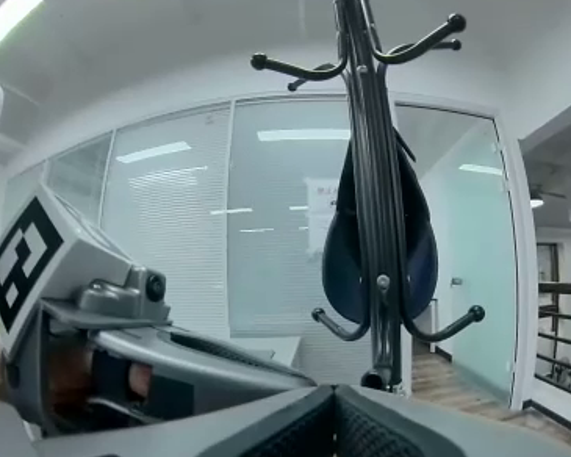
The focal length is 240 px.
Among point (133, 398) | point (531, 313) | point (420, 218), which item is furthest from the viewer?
point (531, 313)

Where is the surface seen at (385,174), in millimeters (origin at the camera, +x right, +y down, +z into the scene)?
(99, -58, 225)

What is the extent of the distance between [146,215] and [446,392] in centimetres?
273.9

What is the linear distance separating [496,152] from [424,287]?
6.527 feet

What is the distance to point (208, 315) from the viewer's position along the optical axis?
138.0 centimetres

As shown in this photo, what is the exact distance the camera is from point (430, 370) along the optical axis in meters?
1.83

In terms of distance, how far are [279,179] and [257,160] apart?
0.20 metres

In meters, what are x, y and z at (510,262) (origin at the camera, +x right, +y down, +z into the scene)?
(1.608, 0.183, 1.209)

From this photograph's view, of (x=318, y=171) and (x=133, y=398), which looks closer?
(x=133, y=398)

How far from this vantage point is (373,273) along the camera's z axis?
21.7 cm

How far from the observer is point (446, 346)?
2.00 m

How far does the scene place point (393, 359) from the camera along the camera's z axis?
173 mm

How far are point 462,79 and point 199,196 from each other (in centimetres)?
219.1

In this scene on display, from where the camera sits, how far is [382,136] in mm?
234

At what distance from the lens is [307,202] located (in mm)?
1434

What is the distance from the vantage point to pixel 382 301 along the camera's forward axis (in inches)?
7.67

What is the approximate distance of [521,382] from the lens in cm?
90.9

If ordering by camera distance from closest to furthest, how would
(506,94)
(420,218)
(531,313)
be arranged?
(420,218) → (531,313) → (506,94)

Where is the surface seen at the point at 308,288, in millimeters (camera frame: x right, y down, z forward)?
(131, 349, 1334)

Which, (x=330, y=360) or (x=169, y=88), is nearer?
(x=330, y=360)

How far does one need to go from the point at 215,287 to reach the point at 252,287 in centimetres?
23.7

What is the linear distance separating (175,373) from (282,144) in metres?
1.56

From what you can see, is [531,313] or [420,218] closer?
[420,218]
